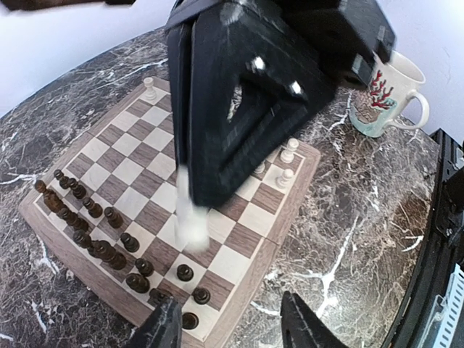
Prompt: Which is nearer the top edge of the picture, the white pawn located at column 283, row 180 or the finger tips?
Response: the white pawn located at column 283, row 180

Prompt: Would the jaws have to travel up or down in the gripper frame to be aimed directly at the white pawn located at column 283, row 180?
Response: down

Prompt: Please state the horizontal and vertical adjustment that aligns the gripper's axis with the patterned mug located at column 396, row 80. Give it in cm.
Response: 24.0cm right and 9.8cm up

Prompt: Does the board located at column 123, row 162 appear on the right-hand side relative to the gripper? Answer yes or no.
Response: no

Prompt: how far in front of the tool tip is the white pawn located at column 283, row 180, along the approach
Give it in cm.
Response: around 18.4cm

